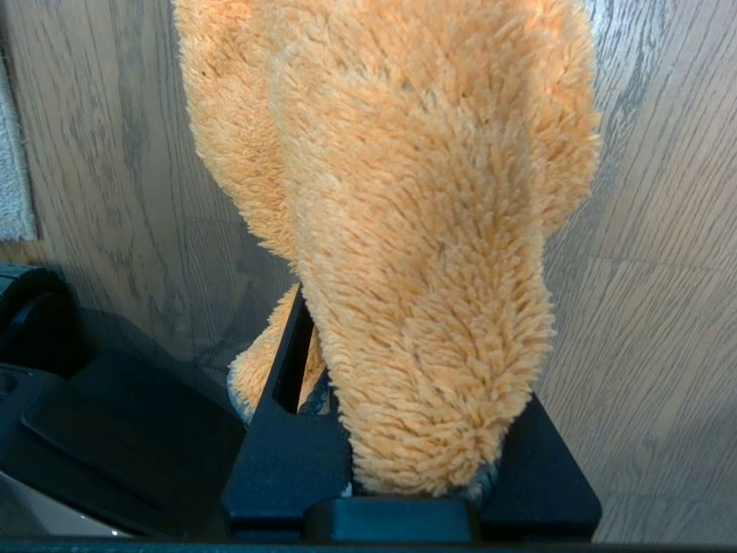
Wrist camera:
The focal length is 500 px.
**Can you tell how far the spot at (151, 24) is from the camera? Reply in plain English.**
The camera sees the spot at (151, 24) at a depth of 37.5 cm.

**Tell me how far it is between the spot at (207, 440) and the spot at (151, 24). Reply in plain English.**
The actual distance between the spot at (207, 440) and the spot at (151, 24) is close to 38.6 cm.

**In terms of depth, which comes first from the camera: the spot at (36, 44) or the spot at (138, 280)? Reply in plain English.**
Depth-wise, of the spot at (36, 44) and the spot at (138, 280), the nearer is the spot at (36, 44).

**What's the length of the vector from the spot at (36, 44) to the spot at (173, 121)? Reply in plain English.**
The straight-line distance between the spot at (36, 44) and the spot at (173, 121) is 12.2 cm.

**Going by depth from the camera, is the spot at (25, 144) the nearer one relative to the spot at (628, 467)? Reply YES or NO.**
YES.

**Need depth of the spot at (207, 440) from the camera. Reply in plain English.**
Looking through the camera, the spot at (207, 440) is about 49.5 cm away.

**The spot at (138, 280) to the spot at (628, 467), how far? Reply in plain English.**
The Euclidean distance from the spot at (138, 280) to the spot at (628, 467) measures 58.0 cm.

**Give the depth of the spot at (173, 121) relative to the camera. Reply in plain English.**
The depth of the spot at (173, 121) is 41.0 cm.

